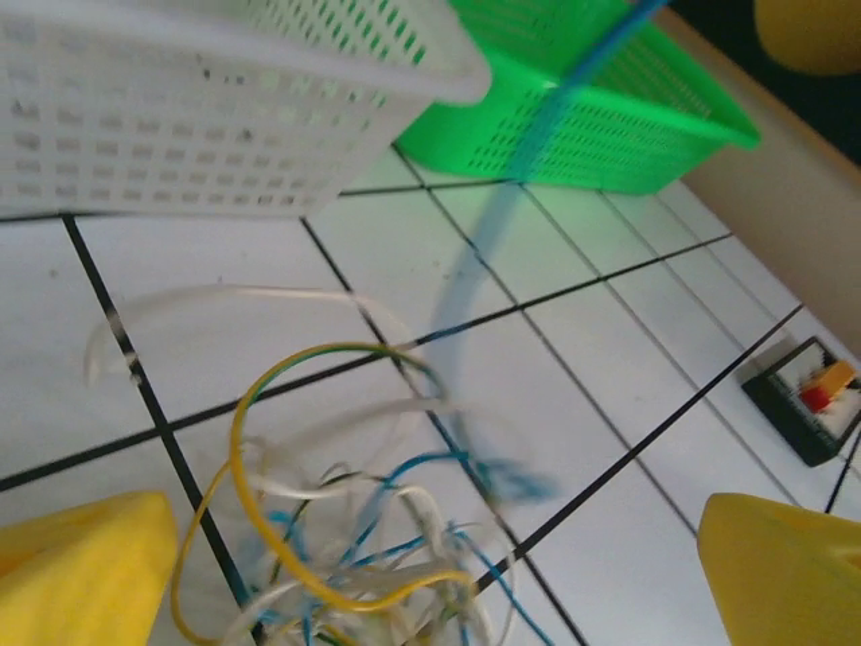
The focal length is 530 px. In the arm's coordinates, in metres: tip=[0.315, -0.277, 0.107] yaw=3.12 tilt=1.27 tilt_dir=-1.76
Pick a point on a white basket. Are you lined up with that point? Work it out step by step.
White basket: at (154, 106)
Going straight down, the gripper lands at: (286, 641)
Offset right in the image: about -0.087 m
Offset up in the image: about 0.121 m
Image right, in the arm's axes = (cos(yaw), sin(yaw)) = (cos(3.12), sin(3.12)) = (-1.000, 0.022)
Image up, in the arm's axes = (-sin(yaw), cos(yaw)) = (-0.022, -1.000)
Move = offset right * image right + offset up * image up = -0.087 * (-1.000, 0.022) + 0.121 * (-0.022, -1.000) = (0.084, -0.123) m
New position = tip + move = (0.315, -0.277) + (0.084, -0.123) = (0.399, -0.400) m
Length of the move = sqrt(0.084^2 + (-0.123)^2) = 0.149 m
Lined up (within 0.02 m)? 0.149 >= 0.02, so no
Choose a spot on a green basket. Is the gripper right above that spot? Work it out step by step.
Green basket: at (653, 115)
Going straight down, the gripper lands at: (286, 641)
Offset right in the image: about 0.151 m
Offset up in the image: about 0.288 m
Image right, in the arm's axes = (cos(yaw), sin(yaw)) = (cos(3.12), sin(3.12)) = (-1.000, 0.022)
Image up, in the arm's axes = (-sin(yaw), cos(yaw)) = (-0.022, -1.000)
Move = offset right * image right + offset up * image up = 0.151 * (-1.000, 0.022) + 0.288 * (-0.022, -1.000) = (-0.157, -0.285) m
New position = tip + move = (0.315, -0.277) + (-0.157, -0.285) = (0.158, -0.562) m
Length of the move = sqrt((-0.157)^2 + (-0.285)^2) = 0.325 m
Lined up (within 0.02 m)? 0.325 >= 0.02, so no
